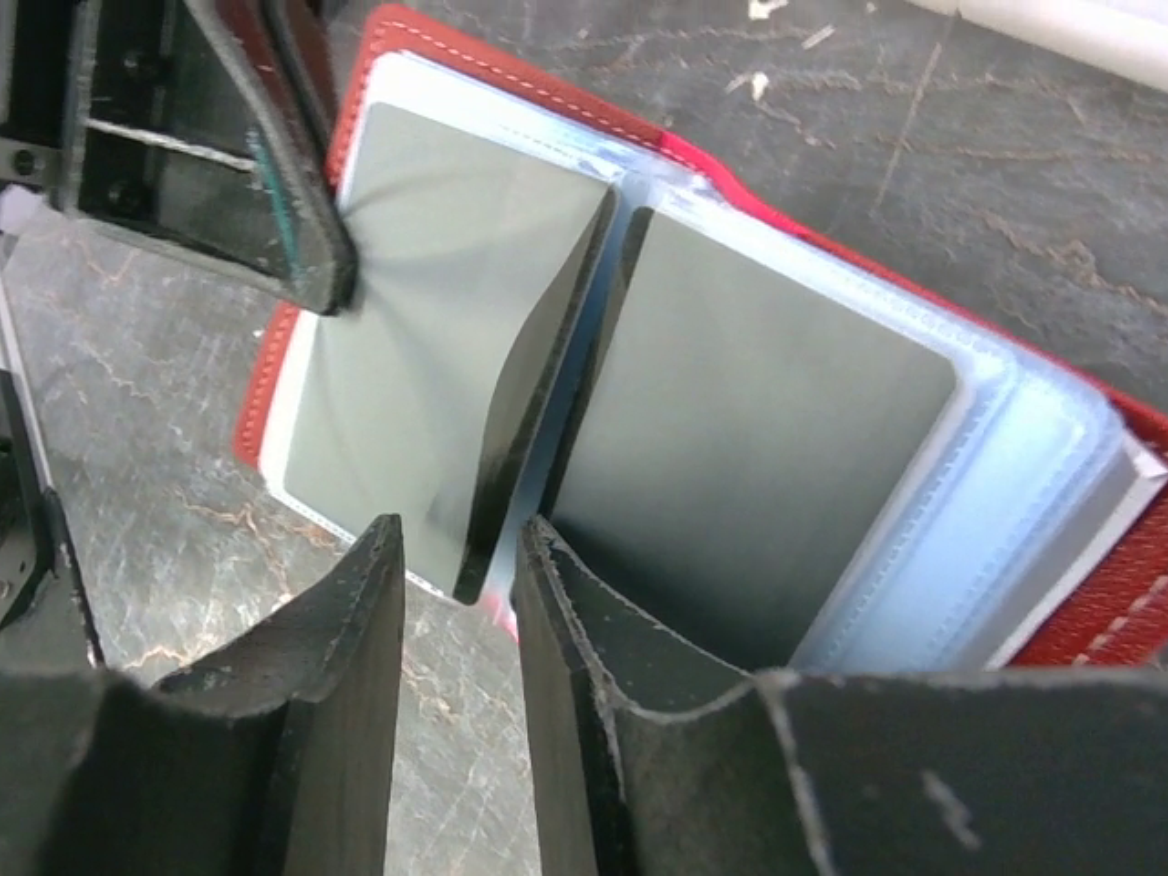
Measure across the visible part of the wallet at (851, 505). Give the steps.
Physical size ~ 13.2 cm
Edge pixels: (358, 268), (1152, 651)
Size in the image = sqrt((1152 - 358)**2 + (651 - 268)**2) = 882 px
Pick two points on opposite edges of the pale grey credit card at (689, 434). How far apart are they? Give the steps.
Physical size ~ 4.5 cm
Edge pixels: (590, 384), (870, 525)
Size in the image = sqrt((870 - 590)**2 + (525 - 384)**2) = 313 px
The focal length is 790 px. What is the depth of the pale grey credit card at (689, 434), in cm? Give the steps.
Depth = focal length * physical size / size in the image = 790 * 4.5 / 313 = 11.4 cm
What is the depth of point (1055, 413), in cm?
9.1
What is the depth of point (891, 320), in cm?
10.0
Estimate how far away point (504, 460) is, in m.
0.140
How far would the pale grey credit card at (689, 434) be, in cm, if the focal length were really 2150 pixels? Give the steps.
Depth = focal length * physical size / size in the image = 2150 * 4.5 / 313 = 30.9 cm
